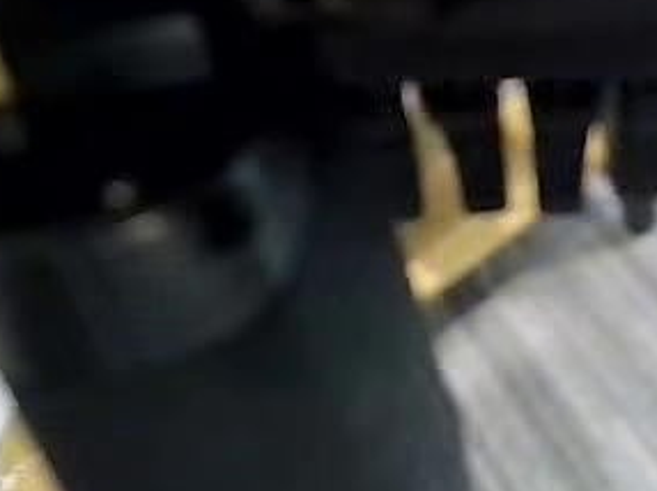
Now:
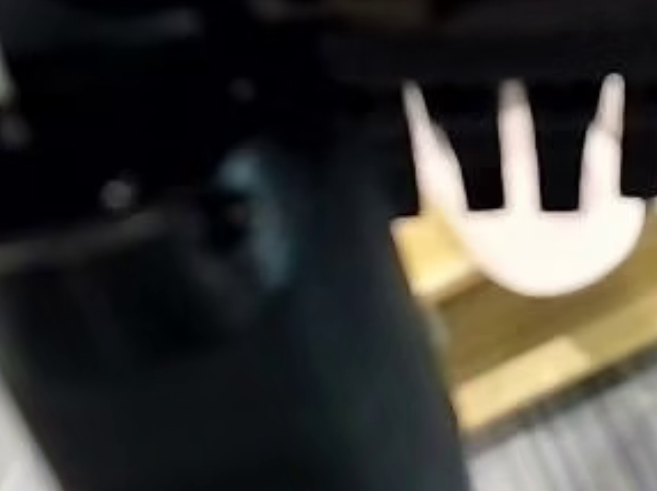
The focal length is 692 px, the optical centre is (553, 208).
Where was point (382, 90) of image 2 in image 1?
on the gripper
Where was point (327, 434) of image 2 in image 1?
on the gripper
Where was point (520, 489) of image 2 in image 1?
hidden
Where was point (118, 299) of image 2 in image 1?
on the gripper
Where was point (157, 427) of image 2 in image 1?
on the gripper
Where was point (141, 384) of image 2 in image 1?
on the gripper
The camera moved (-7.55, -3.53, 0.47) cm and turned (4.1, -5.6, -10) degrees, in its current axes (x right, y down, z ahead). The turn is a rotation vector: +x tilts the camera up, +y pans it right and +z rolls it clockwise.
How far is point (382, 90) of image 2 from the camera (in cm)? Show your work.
Same point in image 1: it moves with the camera, so can't triangulate
Estimated depth: about 8.0 cm
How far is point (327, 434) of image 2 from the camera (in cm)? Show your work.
Same point in image 1: it moves with the camera, so can't triangulate
Estimated depth: about 7.5 cm
